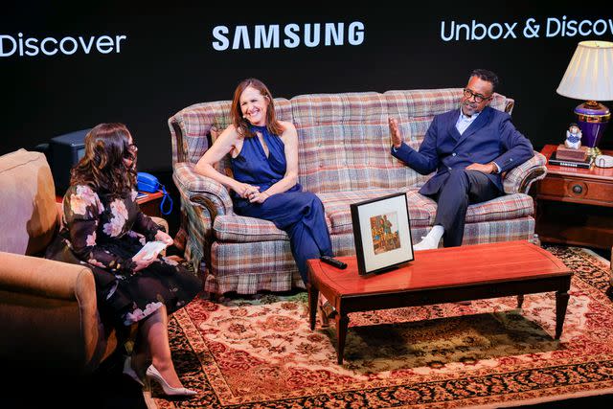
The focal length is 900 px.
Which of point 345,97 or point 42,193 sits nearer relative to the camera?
point 42,193

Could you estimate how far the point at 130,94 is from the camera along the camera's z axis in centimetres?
605

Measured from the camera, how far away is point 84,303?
12.7 feet

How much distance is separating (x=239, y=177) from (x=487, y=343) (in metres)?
1.79

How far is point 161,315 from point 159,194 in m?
1.64

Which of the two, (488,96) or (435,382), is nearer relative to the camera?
(435,382)

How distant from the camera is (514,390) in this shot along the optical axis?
4242 millimetres

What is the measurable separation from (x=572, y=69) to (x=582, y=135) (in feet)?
1.55

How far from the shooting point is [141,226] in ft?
14.6

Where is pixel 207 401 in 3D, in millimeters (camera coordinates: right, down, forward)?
(-450, 896, 4094)

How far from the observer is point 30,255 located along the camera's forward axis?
14.1 feet

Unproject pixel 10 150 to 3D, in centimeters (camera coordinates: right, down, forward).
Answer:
(-193, -35, 586)

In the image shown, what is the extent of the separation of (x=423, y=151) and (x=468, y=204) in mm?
555

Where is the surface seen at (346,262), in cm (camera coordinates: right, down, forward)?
(21, 31, 472)

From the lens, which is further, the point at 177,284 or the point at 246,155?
the point at 246,155

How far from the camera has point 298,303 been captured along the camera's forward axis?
5266mm

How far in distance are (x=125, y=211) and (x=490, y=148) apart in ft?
8.71

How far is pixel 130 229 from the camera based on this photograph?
172 inches

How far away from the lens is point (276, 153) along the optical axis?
546cm

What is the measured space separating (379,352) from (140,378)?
1.22 m

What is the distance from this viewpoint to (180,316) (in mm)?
5055

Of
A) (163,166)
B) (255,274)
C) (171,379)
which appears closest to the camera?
(171,379)

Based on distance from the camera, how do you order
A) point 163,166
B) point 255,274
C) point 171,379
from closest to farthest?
point 171,379 < point 255,274 < point 163,166
